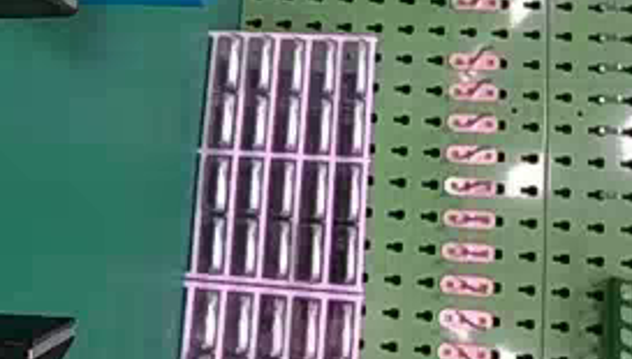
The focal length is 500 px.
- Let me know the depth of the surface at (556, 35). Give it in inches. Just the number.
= 31.3
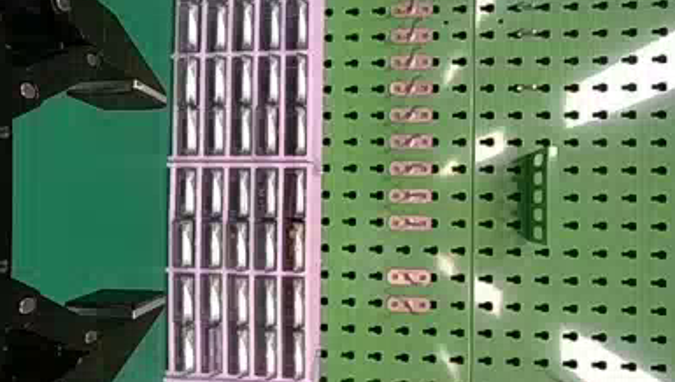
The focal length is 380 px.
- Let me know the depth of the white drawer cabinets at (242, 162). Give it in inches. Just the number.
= 22.5
